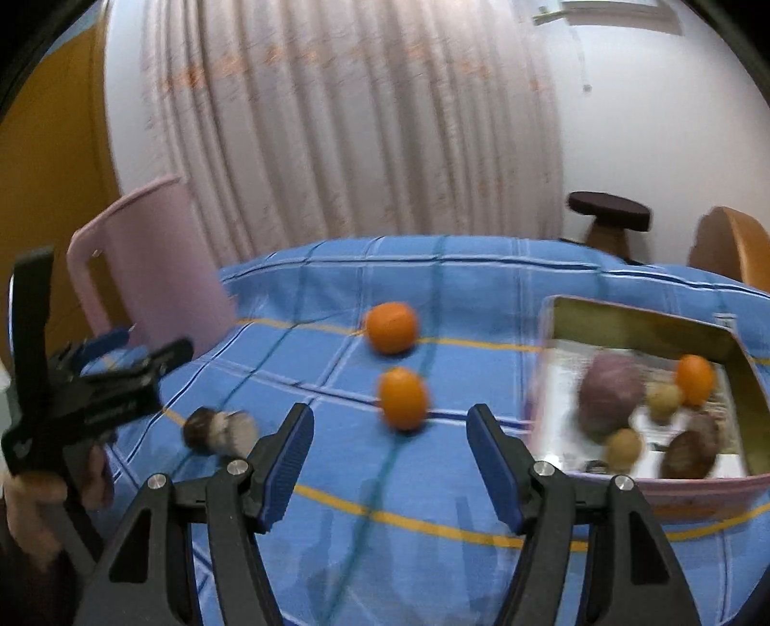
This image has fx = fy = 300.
If things can only be pushed rightward in the camera's view, which of the tall pink jug or the smaller oval orange fruit located at (x=404, y=398) should be pushed to widen the gap between them?
1. the smaller oval orange fruit
2. the tall pink jug
1

To drag a selection box from the center of the tall pink jug to the center of the smaller oval orange fruit located at (x=404, y=398) in top-origin pixel coordinates, would the y displacement be positive or negative?
1. positive
2. negative
1

To approach the tall pink jug, should a gripper at the image's centre head right or left in the picture?
1. right
2. left
2

